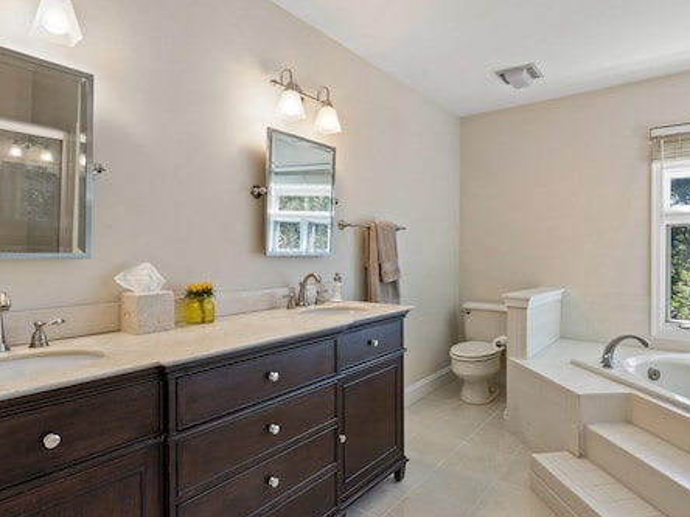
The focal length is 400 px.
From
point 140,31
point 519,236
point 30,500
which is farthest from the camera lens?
point 519,236

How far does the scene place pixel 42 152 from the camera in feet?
4.51

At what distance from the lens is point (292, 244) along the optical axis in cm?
210

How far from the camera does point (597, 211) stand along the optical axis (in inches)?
112

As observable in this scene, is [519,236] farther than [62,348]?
Yes

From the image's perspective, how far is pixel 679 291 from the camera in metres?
2.59

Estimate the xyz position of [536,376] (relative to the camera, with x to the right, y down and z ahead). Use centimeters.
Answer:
(117, 72, 233)

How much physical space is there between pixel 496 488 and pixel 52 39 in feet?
8.43

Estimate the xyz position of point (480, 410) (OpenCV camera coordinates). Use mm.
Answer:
(1021, 1126, 2885)

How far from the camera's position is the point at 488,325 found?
317 cm

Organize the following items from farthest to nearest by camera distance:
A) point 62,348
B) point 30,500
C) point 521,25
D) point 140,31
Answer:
point 521,25, point 140,31, point 62,348, point 30,500

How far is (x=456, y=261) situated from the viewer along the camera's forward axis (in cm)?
359

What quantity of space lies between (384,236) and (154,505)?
1829 millimetres

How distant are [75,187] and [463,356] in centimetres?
247

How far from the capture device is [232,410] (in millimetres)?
1270

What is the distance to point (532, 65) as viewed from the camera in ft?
8.29

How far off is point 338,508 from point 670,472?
1327 mm

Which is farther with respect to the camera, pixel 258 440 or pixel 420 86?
pixel 420 86

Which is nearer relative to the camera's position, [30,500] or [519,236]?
[30,500]

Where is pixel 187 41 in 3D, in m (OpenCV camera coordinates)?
(-0.63, -0.89, 1.72)

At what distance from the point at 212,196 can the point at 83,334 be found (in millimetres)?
705

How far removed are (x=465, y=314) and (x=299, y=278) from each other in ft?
5.66

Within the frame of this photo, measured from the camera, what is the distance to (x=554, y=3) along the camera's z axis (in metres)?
1.89
